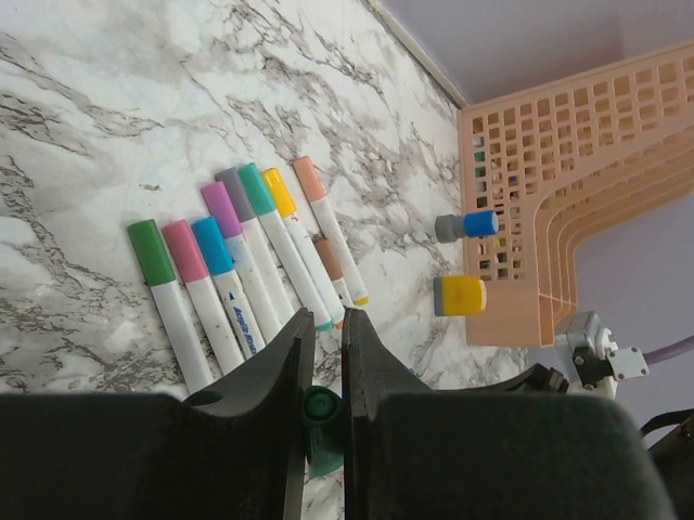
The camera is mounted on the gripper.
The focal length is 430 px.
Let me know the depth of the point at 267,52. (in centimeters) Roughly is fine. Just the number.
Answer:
28
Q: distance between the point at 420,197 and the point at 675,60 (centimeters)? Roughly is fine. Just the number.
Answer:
31
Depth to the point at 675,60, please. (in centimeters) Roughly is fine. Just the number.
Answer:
45
